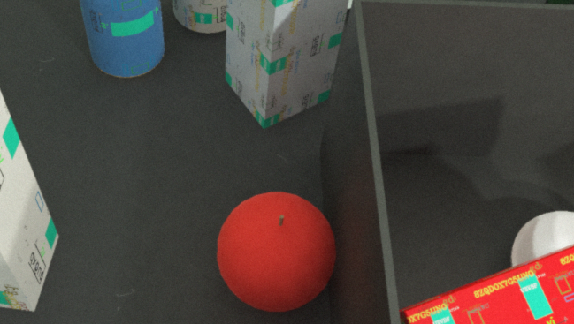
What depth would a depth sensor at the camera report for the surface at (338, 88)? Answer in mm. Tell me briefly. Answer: The surface at (338, 88) sits about 484 millimetres away.
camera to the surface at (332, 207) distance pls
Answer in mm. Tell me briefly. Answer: Approximately 493 millimetres.
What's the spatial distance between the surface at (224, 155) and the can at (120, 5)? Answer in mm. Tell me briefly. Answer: Around 146 millimetres.
